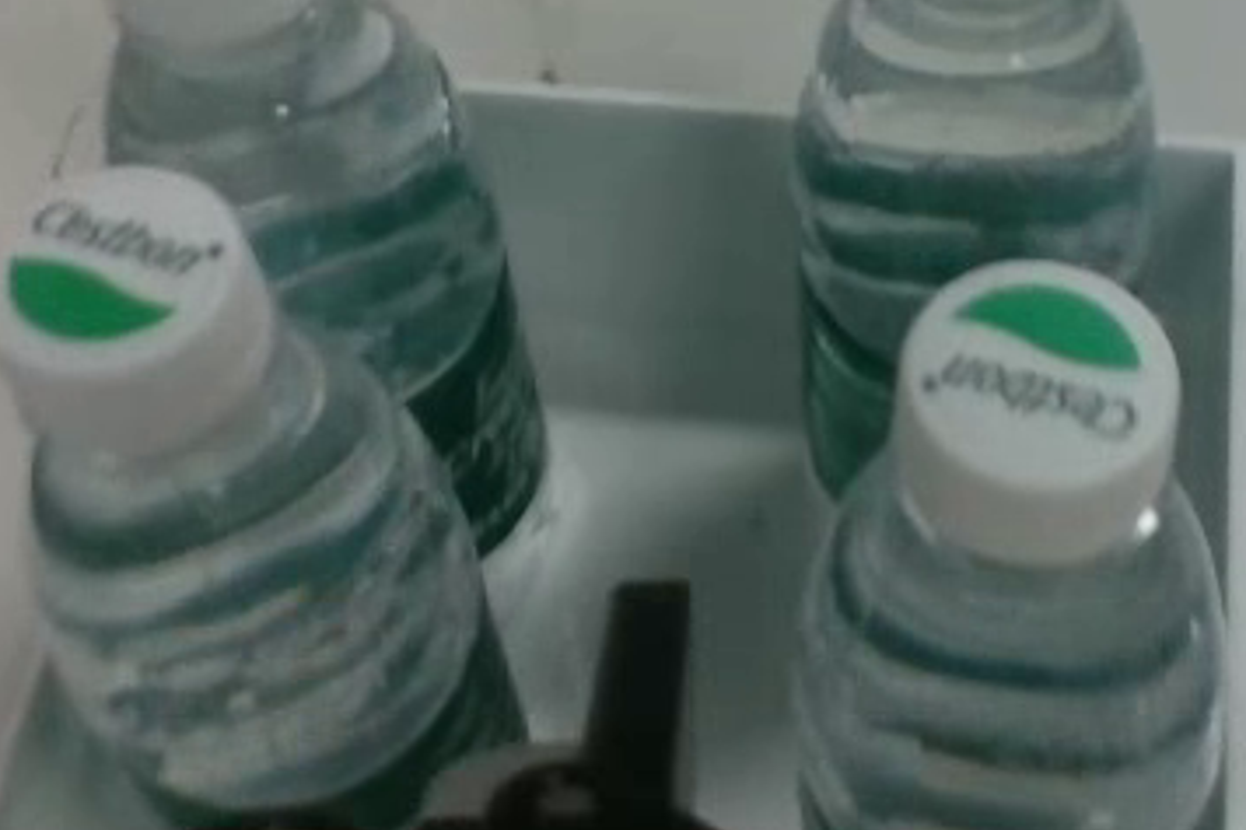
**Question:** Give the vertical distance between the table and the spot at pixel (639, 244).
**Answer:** 1.6 inches.

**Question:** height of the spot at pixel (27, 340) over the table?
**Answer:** 7.4 inches.

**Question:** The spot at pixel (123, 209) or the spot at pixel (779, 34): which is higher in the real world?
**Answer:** The spot at pixel (123, 209).

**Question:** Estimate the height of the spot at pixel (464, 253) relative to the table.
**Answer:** 4.5 inches.

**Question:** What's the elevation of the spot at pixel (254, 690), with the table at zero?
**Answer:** 4.9 inches.

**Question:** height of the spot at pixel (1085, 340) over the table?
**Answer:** 7.4 inches.

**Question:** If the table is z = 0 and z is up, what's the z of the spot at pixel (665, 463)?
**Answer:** 0.0 inches.

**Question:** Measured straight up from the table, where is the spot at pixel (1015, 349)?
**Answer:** 7.3 inches.

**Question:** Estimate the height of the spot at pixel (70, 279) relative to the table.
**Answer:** 7.4 inches.

